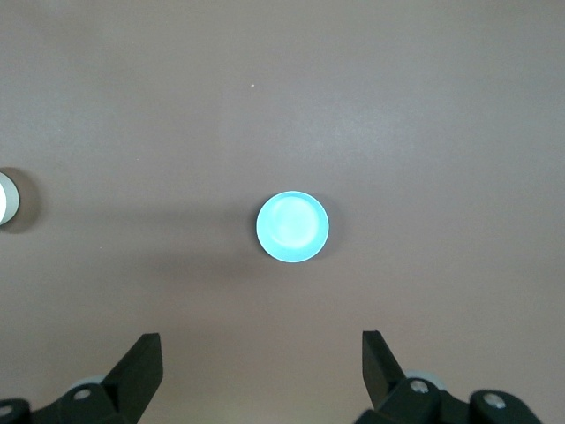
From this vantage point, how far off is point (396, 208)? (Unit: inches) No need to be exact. 24
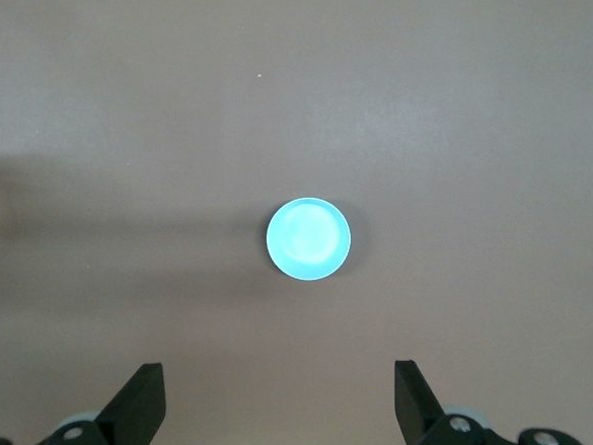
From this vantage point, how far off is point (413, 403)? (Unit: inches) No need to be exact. 5
